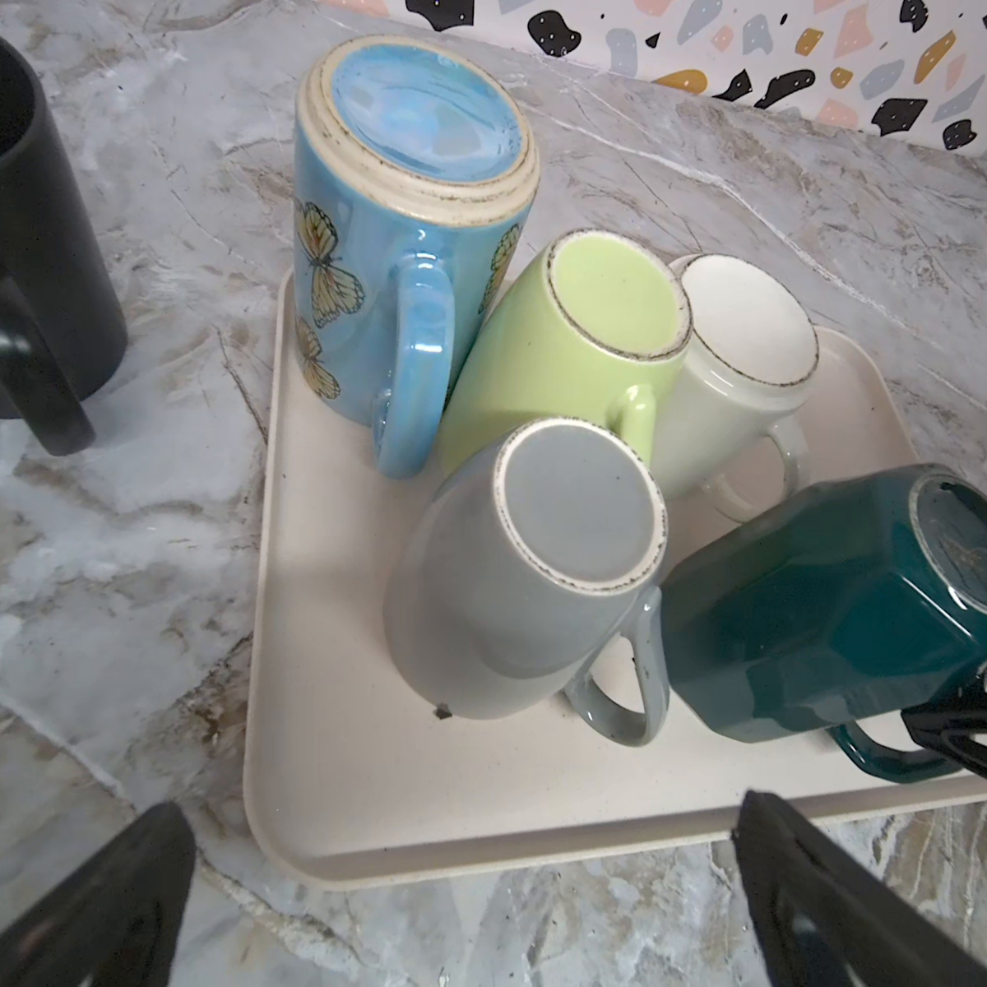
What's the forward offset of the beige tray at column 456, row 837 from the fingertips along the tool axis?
6.7cm.

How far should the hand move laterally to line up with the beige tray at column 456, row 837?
Just about 0.4cm left.

